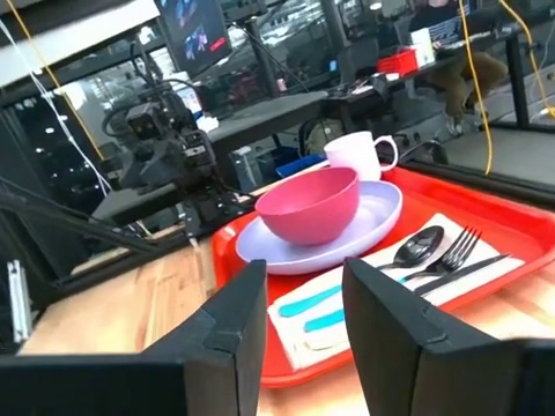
Query: If the hand keeps moving straight where it points, how far until the fingertips are level with the spoon at (417, 247)?
Result: 27.2 centimeters
Query: With respect to the gripper, is the knife at (480, 265) located on the left or on the right?
Result: right
Query: How far forward of the tool tip is the knife at (480, 265), along the tool axis?
Result: 22.7 centimeters
